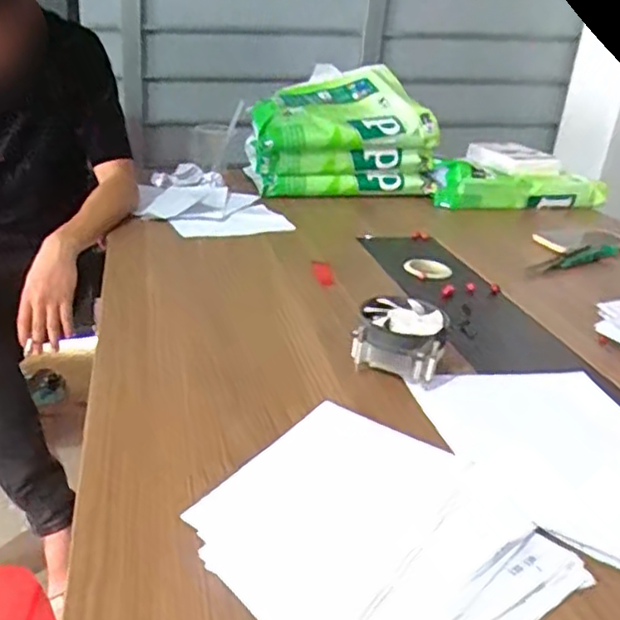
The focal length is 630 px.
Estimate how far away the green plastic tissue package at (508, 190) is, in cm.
132.0
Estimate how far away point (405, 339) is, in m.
0.668
